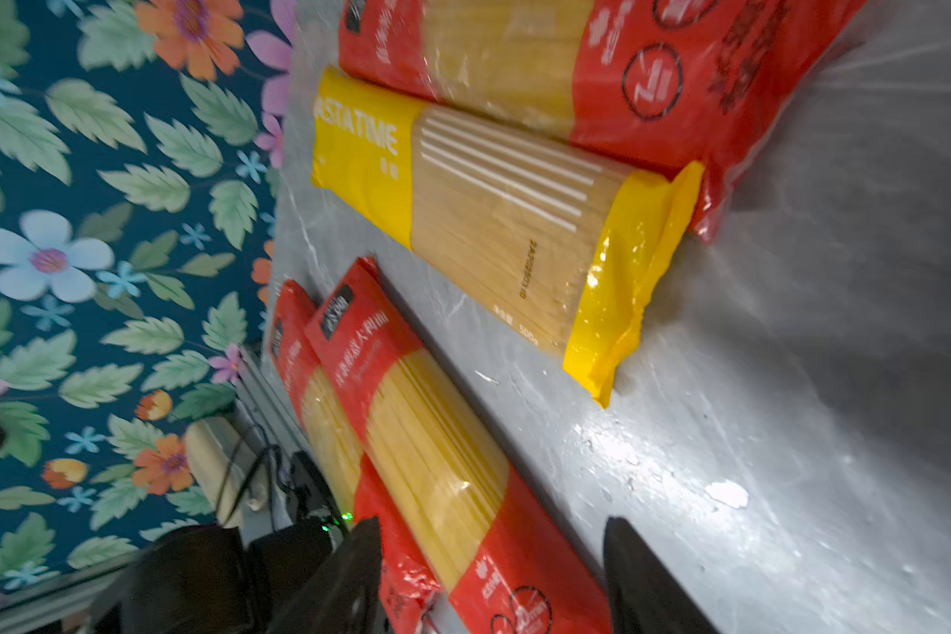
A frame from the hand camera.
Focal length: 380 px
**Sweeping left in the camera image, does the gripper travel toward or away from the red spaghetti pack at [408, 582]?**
toward

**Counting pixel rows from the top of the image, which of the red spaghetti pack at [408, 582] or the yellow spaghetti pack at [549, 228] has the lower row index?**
the yellow spaghetti pack

